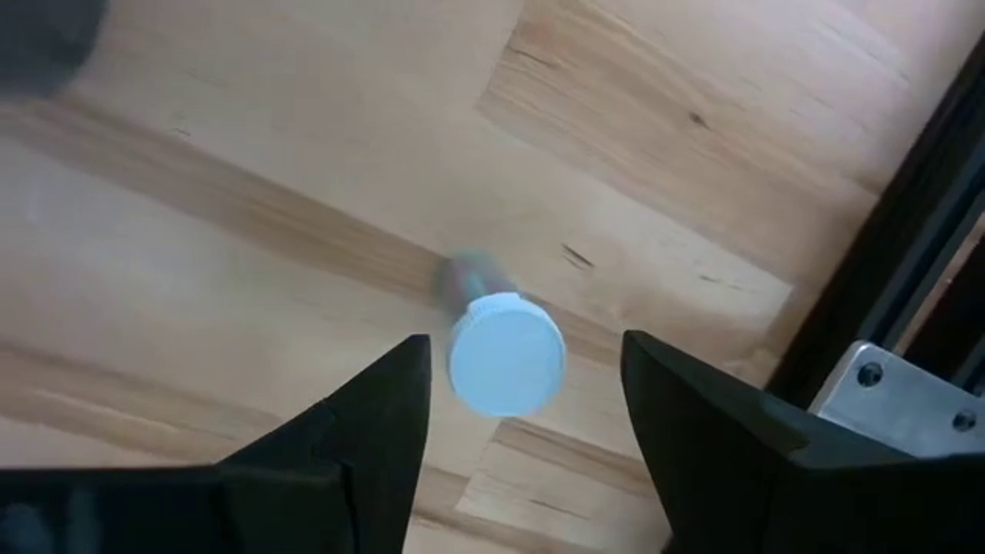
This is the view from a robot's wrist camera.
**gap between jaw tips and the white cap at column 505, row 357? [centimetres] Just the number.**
0.8

